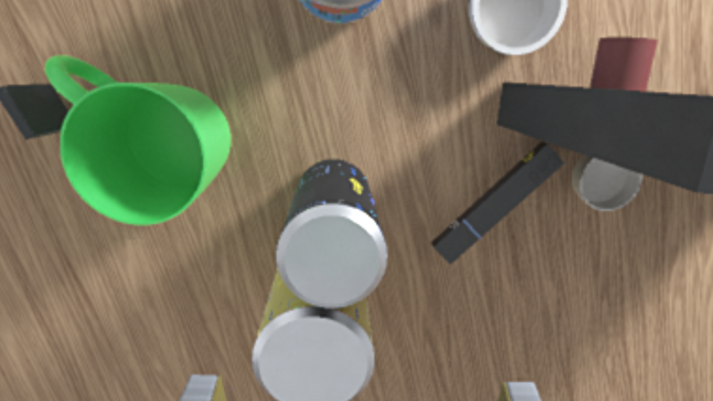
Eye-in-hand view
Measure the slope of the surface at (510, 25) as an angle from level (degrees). about 0°
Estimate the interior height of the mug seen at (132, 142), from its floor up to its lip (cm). about 7.8 cm
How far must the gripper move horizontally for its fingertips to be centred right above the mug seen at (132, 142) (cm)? about 11.9 cm
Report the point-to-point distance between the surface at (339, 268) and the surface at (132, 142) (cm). about 19.4 cm
